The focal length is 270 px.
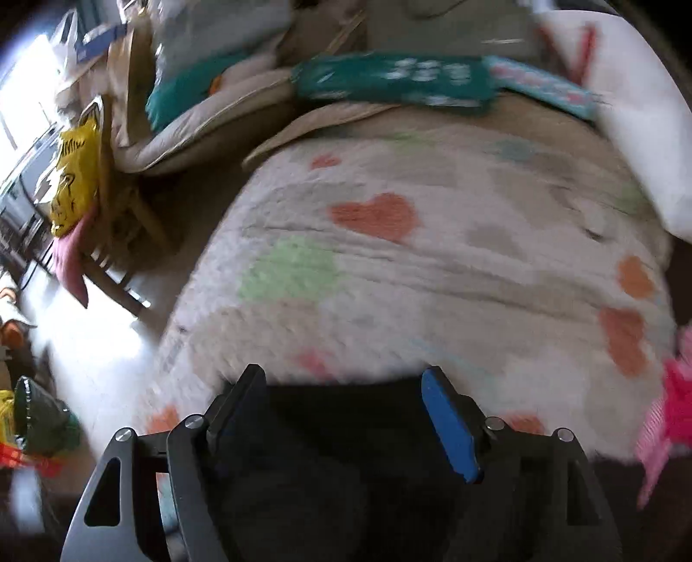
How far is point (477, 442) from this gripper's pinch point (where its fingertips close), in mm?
77

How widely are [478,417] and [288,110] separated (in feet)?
1.619

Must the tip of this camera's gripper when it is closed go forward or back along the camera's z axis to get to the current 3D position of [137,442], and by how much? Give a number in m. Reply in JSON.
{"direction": "back", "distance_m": 0.069}

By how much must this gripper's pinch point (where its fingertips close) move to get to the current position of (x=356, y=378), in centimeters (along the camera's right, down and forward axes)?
(1.0, 2.6, 7.2)

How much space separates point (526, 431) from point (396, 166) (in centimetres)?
32.4

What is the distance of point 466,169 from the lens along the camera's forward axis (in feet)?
0.950

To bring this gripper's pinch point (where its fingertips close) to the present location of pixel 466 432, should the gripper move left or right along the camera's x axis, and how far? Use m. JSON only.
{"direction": "right", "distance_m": 0.037}

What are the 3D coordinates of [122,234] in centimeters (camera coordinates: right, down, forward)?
(-67.9, -19.9, 59.6)

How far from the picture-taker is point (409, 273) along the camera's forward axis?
235mm

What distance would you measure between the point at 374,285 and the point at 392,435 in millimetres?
128

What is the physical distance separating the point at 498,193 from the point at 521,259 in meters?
0.102

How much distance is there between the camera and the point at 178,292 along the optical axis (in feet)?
2.278

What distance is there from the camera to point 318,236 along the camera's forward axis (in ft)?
0.866

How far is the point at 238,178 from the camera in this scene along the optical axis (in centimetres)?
92.7

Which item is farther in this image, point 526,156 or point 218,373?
point 526,156

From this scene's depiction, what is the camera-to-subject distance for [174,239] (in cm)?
76.2

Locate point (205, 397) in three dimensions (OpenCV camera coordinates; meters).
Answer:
(-0.122, 0.088, 0.202)

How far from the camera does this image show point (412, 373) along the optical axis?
19.9cm

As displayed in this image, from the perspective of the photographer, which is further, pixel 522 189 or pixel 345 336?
pixel 522 189

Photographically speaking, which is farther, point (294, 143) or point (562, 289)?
point (294, 143)

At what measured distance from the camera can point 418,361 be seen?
0.666ft

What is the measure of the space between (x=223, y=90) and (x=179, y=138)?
0.398 feet

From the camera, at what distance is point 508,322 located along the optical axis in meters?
0.204

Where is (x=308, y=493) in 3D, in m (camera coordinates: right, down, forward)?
(-0.022, 0.126, 0.138)

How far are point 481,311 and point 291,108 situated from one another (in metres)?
0.434

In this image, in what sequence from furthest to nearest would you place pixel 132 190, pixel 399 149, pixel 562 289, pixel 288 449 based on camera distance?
1. pixel 132 190
2. pixel 399 149
3. pixel 562 289
4. pixel 288 449

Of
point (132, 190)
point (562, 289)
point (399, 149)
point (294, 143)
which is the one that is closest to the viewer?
point (562, 289)
